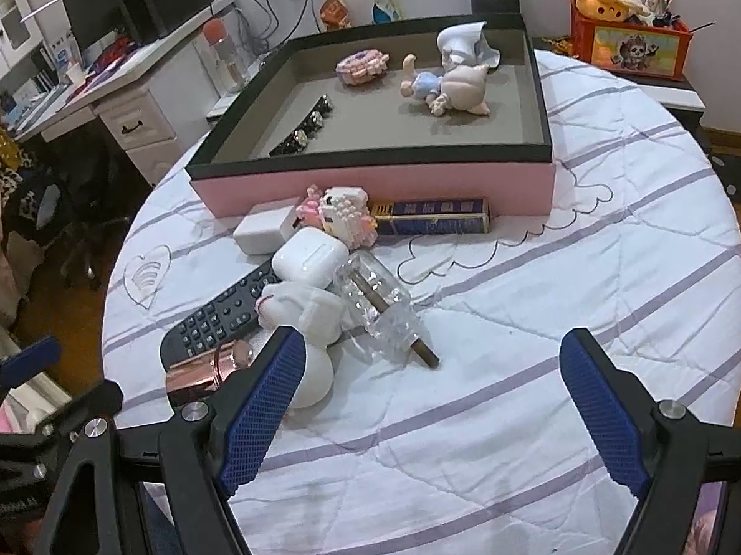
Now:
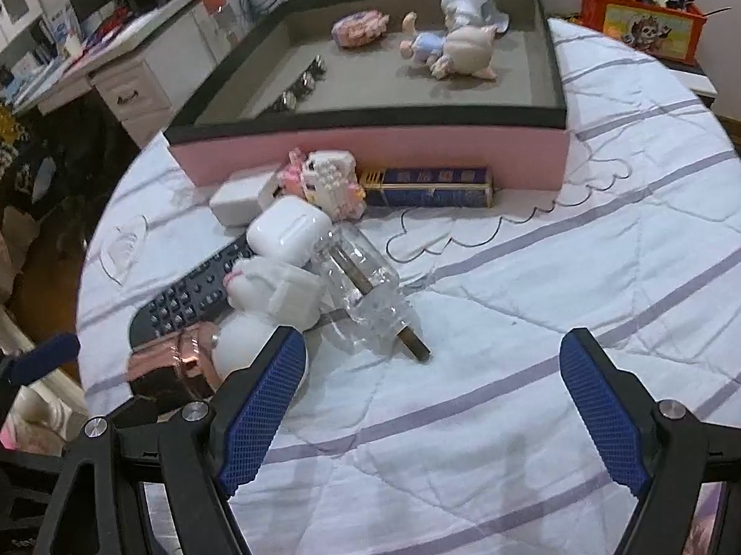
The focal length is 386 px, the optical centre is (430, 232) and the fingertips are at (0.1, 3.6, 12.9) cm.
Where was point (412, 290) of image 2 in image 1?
[421, 307]
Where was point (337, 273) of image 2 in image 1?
[356, 295]
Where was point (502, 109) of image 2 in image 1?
[495, 147]
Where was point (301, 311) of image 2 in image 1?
[327, 328]
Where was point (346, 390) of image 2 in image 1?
[367, 395]
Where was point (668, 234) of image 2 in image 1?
[647, 249]
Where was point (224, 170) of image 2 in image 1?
[245, 204]
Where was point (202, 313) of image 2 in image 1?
[232, 333]
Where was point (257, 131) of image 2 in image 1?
[275, 169]
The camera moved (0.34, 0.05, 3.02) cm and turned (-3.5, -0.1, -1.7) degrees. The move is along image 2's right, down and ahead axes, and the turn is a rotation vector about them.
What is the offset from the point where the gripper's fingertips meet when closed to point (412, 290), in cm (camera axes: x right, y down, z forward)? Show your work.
In image 1: (421, 307)
Lens distortion: small
With the camera's turn undone = (421, 307) rotated by (3.5, 0.1, 1.7) degrees = (420, 283)
Shift in x = 420 - 412 = 8 px, too small to triangulate
Depth ~ 19.8 cm
Right of the camera = (x - centre x) * depth / focal length = (412 - 430) * 19.8 / 386 = -0.9 cm
Down from the camera = (y - centre y) * depth / focal length = (290 - 232) * 19.8 / 386 = 3.0 cm
From the fingertips = (right, down, depth) - fingertips = (-0.9, 3.0, 19.8) - (0.1, 3.6, 12.9) = (-1.0, -0.6, 6.9) cm
Between the fingers? no
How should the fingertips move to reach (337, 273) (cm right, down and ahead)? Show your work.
In image 1: (356, 295)
Lens distortion: small
With the camera's turn undone = (356, 295) rotated by (3.5, 0.1, 1.7) degrees = (356, 269)
Shift in x = 356 - 337 = 19 px
Pixels from centre = 356 - 430 = -74 px
Depth = (focal length * move right - pixels from centre * move ahead) / shift = (386 * 0.34 - (-74) * 3.02) / 19 = (131.24 - (-223.48)) / 19 = 354.72 / 19 = 18.7 cm
Right of the camera = (x - centre x) * depth / focal length = (337 - 430) * 18.7 / 386 = -4.5 cm
Down from the camera = (y - centre y) * depth / focal length = (273 - 232) * 18.7 / 386 = 2.0 cm
From the fingertips = (right, down, depth) - fingertips = (-4.5, 2.0, 18.7) - (0.1, 3.6, 12.9) = (-4.6, -1.6, 5.8) cm
Between the fingers? no
